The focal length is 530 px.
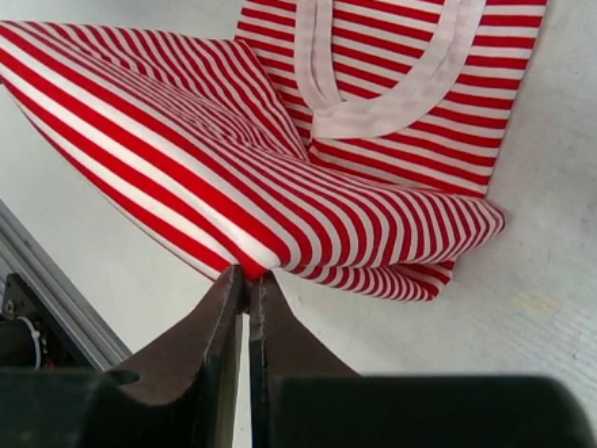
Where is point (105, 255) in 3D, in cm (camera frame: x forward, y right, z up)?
(49.6, -18.4, -3.0)

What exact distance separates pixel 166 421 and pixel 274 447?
16 millimetres

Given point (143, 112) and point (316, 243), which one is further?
point (143, 112)

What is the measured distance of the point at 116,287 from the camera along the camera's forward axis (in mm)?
487

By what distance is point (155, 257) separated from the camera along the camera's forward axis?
44.6 centimetres

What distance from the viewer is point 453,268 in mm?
282

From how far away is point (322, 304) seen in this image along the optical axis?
338 millimetres

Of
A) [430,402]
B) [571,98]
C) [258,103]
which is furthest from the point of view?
[258,103]

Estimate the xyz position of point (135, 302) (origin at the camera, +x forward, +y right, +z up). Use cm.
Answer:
(46.9, -14.7, -7.0)

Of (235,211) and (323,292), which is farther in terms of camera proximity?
(323,292)

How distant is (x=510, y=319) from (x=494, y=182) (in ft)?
0.223

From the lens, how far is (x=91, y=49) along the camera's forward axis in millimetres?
228

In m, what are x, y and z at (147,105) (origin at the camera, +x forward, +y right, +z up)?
(0.187, -0.054, 0.043)

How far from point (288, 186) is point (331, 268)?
0.030 metres

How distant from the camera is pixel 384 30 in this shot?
295 millimetres

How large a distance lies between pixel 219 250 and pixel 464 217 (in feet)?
0.419

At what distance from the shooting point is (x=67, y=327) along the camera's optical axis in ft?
1.810

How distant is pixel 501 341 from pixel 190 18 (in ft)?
1.010

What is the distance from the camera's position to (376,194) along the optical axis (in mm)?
203

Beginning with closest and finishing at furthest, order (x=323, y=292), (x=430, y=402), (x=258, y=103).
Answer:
(x=430, y=402) < (x=258, y=103) < (x=323, y=292)

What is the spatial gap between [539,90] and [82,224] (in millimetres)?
429

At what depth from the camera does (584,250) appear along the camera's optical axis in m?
0.244

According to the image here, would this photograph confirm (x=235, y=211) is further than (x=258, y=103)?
No
